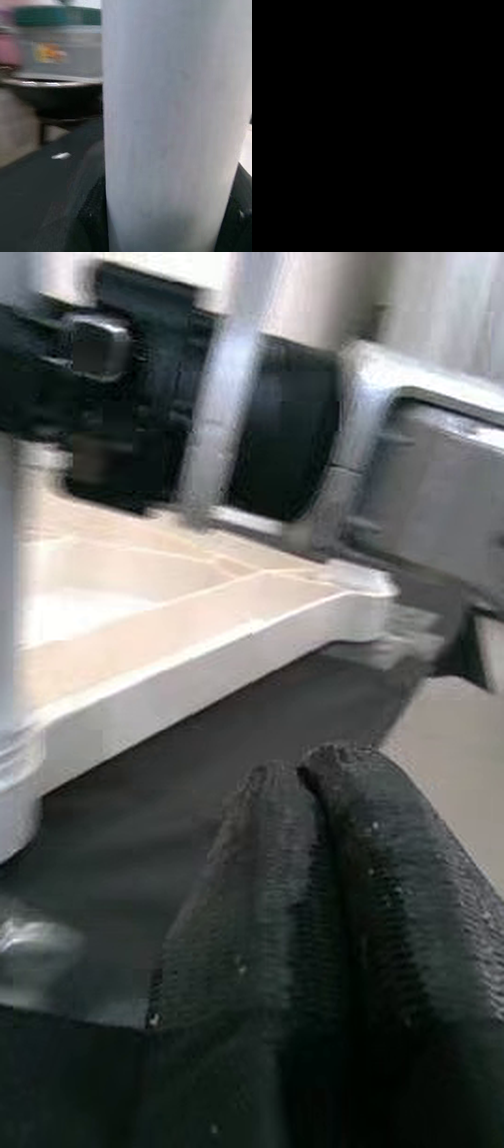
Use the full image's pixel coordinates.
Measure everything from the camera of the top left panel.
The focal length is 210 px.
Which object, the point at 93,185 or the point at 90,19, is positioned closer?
the point at 93,185

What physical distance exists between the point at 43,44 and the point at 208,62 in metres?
0.603

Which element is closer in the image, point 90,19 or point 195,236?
point 195,236

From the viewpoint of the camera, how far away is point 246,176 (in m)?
0.064

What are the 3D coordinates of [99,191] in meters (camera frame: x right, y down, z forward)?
(-0.008, 0.019, 0.063)

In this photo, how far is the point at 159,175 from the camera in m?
0.052

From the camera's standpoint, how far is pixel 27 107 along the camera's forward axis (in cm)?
65.1

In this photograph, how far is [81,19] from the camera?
52.3cm

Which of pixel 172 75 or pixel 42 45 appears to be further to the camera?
pixel 42 45

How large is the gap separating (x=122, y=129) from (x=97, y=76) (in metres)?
0.530

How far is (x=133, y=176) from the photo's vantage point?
5.3 cm

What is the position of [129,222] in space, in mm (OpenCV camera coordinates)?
(1, 26, 57)

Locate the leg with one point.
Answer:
[173,120]

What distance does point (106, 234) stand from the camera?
0.208 feet

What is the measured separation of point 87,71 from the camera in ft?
1.821

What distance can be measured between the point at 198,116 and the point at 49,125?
66.5 cm

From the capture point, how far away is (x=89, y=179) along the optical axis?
66 mm

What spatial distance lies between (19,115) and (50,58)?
0.308 metres
